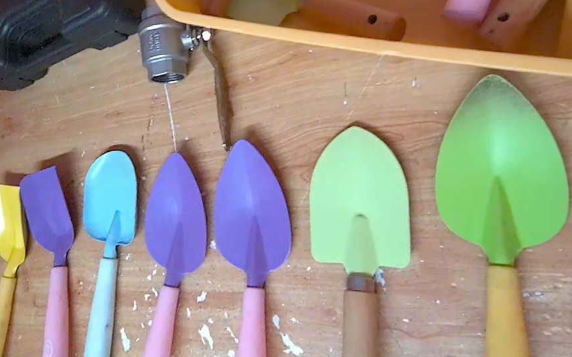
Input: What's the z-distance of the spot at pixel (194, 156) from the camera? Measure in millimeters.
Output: 412 mm, roughly.
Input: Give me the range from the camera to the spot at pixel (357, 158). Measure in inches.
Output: About 13.7 in.
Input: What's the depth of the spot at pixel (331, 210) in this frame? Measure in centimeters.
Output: 35.4 cm from the camera.
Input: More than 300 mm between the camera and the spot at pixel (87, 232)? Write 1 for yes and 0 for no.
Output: 1
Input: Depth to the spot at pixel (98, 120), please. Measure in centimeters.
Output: Somewhere near 46.3 cm.
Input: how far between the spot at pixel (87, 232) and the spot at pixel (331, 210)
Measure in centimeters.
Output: Somewhere around 26.0 cm.
